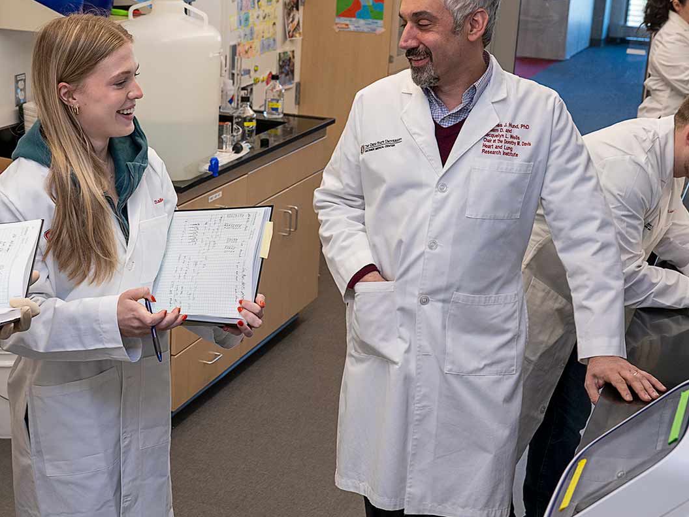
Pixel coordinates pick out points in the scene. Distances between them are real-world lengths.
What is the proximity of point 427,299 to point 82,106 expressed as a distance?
82 centimetres

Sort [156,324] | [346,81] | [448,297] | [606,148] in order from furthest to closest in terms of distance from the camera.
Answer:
[346,81], [606,148], [448,297], [156,324]

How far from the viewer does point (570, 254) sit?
7.57 ft

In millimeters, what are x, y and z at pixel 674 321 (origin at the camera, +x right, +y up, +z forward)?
(763, -146, 2537)

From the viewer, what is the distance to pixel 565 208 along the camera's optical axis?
2.30m

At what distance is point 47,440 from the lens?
6.52 ft

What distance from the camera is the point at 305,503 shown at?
130 inches

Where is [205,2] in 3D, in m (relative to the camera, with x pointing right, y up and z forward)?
(-0.63, 1.15, 4.79)

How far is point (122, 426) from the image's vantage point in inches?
80.2

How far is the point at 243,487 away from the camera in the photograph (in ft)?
11.0

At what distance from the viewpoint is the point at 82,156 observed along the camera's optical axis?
78.3 inches

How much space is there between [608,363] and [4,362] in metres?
2.06

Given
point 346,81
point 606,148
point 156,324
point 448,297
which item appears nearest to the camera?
point 156,324

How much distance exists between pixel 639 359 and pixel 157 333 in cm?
100

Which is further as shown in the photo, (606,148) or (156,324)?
(606,148)

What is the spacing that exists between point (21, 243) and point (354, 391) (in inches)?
35.8

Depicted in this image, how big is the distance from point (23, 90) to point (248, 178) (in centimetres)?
87

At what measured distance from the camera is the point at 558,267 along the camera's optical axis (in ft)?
9.01

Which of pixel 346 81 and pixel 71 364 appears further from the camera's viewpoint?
pixel 346 81

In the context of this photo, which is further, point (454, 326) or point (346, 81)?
point (346, 81)

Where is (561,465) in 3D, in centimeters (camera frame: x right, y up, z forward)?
(59, -57, 296)

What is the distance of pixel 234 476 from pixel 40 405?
153 centimetres

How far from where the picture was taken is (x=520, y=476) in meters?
3.63
